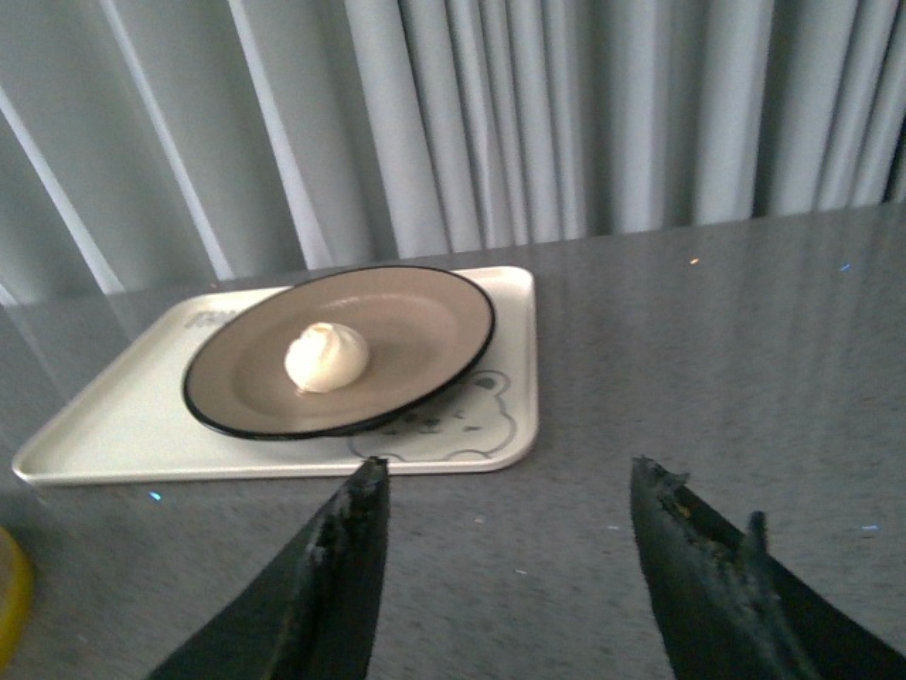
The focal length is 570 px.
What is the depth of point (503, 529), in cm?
30.3
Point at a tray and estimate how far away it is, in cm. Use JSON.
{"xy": [128, 431], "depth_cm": 43.4}
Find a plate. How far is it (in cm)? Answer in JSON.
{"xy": [422, 319], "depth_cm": 46.0}
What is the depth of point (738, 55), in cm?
51.2
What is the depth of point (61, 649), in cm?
28.3
